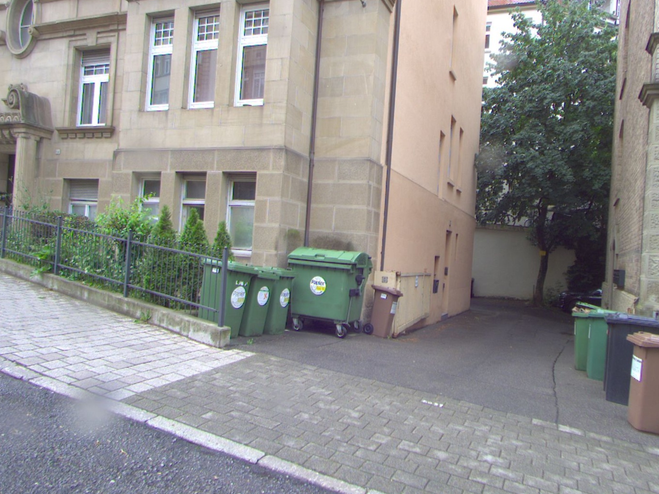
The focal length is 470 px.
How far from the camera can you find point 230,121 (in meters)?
9.13

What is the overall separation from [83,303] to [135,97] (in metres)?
4.44

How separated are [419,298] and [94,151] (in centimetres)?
862

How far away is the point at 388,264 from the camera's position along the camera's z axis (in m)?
10.1

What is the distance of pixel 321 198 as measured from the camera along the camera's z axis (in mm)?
9320

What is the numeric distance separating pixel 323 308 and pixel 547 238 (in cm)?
2087

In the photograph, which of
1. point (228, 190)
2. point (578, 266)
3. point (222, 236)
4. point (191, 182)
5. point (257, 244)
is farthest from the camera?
point (578, 266)

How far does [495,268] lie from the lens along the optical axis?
86.5 feet

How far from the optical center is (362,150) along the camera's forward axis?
907 centimetres

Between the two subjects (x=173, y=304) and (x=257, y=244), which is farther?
(x=257, y=244)

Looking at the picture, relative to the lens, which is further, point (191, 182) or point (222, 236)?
point (191, 182)

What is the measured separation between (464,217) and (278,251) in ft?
35.3

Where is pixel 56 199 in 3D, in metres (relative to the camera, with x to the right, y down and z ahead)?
(-6.73, -1.14, 12.47)

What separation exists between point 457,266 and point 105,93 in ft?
39.3

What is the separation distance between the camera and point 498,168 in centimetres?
1787

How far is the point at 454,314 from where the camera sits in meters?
16.7

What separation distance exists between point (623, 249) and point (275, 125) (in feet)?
28.4

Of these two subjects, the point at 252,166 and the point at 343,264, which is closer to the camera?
the point at 343,264

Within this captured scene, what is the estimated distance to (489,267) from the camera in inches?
1044

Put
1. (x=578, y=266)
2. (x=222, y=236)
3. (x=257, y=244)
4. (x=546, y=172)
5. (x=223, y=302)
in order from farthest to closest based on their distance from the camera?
(x=578, y=266)
(x=546, y=172)
(x=257, y=244)
(x=222, y=236)
(x=223, y=302)

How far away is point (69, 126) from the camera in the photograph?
12538 mm

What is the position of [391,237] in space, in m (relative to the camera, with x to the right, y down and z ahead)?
(1.37, -0.19, 10.22)

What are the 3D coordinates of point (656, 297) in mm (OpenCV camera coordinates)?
(5007, 749, 6831)
